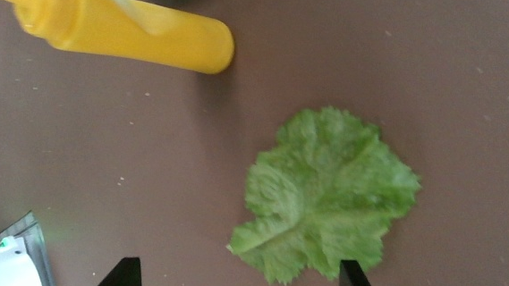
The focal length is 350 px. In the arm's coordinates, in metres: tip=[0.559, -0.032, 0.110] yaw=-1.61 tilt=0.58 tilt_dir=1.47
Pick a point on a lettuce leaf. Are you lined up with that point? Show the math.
Lettuce leaf: pixel (326, 193)
Where the gripper would land: (327, 214)
Error right in the picture ≈ -0.003 m
Error up in the picture ≈ 0.015 m
Picture right, in the arm's axes = (cos(yaw), sin(yaw)) = (cos(-1.61), sin(-1.61)) = (-0.039, -0.999)
Picture up, in the arm's axes = (-sin(yaw), cos(yaw)) = (0.999, -0.039)
Move = error right * picture right + error up * picture up = -0.003 * (-0.039, -0.999) + 0.015 * (0.999, -0.039) = (0.015, 0.002) m
Goal = tip + move = (0.559, -0.032) + (0.015, 0.002) = (0.574, -0.030) m
Length of the move = sqrt(0.015^2 + 0.002^2) = 0.015 m
Lined up (within 0.02 m)? 0.015 < 0.02, so yes
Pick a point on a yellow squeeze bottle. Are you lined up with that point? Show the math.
Yellow squeeze bottle: pixel (62, 6)
Where the gripper would land: (327, 214)
Error right in the picture ≈ -0.098 m
Error up in the picture ≈ 0.131 m
Picture right, in the arm's axes = (cos(yaw), sin(yaw)) = (cos(-1.61), sin(-1.61)) = (-0.039, -0.999)
Picture up, in the arm's axes = (-sin(yaw), cos(yaw)) = (0.999, -0.039)
Move = error right * picture right + error up * picture up = -0.098 * (-0.039, -0.999) + 0.131 * (0.999, -0.039) = (0.135, 0.093) m
Goal = tip + move = (0.559, -0.032) + (0.135, 0.093) = (0.694, 0.061) m
Length of the move = sqrt(0.135^2 + 0.093^2) = 0.164 m
Lined up (within 0.02 m)? 0.164 >= 0.02, so no
